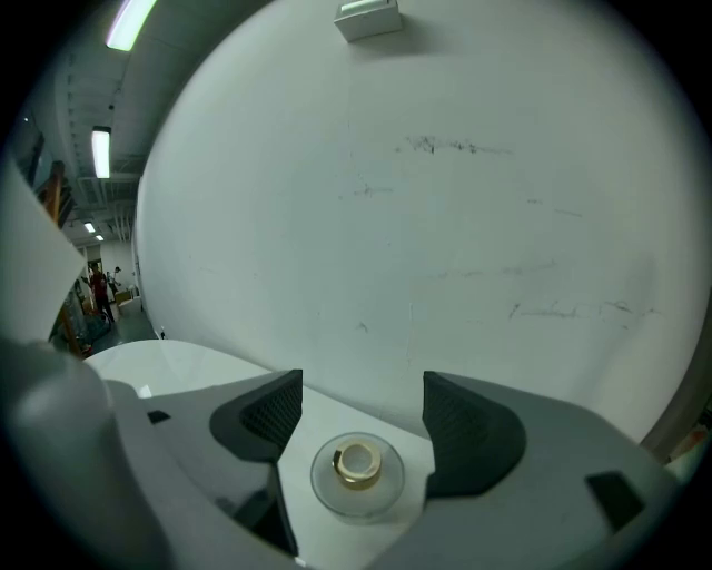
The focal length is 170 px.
depth of point (383, 347)

18.6 cm

I'm wondering how far point (306, 251) is from point (383, 347).

14.9 cm

Work out how far point (372, 258) is from the camera's viewpoint.

17.4 cm

In terms of depth, which comes first from the camera: point (253, 235) or point (392, 216)?

point (392, 216)

